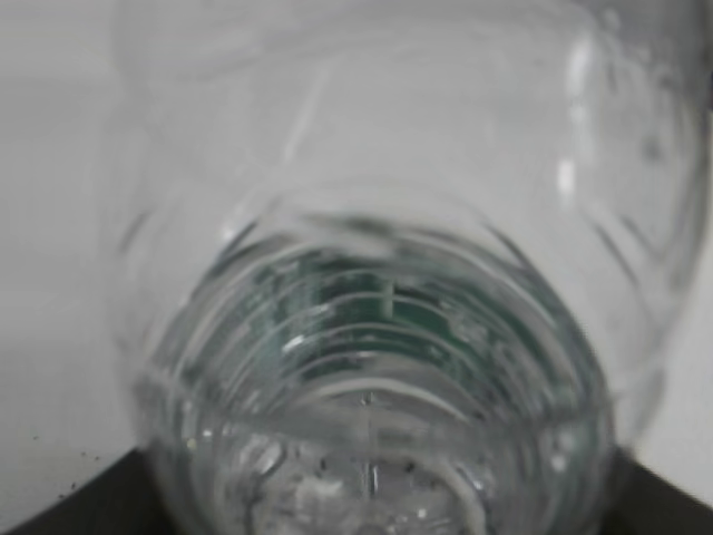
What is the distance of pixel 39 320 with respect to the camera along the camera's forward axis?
186 millimetres

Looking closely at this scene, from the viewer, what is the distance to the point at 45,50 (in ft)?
1.12

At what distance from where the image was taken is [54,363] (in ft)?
0.57

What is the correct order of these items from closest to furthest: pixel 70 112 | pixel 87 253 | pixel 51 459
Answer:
pixel 51 459 < pixel 87 253 < pixel 70 112

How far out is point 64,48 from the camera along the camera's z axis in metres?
0.34

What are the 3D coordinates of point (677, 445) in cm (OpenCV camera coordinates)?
(9.9, 6.0, 17.0)

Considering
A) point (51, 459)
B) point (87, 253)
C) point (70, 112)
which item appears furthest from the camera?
point (70, 112)

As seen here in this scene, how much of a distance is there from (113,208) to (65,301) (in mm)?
60

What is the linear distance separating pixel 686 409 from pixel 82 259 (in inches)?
8.62

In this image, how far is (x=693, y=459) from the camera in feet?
0.55

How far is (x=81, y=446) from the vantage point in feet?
0.50

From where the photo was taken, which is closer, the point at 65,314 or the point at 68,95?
the point at 65,314

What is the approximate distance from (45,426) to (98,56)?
0.26 meters

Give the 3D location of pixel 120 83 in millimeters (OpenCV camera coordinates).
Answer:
(-133, -94, 311)

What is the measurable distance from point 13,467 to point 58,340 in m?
0.04

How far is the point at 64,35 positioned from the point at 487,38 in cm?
27.5

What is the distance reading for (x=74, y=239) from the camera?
218 mm

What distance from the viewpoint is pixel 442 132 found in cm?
30.1

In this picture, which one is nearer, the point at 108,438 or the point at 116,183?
the point at 108,438

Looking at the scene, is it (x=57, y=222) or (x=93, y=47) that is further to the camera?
(x=93, y=47)

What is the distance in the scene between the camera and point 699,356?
0.648 feet

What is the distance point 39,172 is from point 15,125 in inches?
1.88

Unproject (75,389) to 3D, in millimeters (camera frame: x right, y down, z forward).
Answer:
(-85, 42, 167)
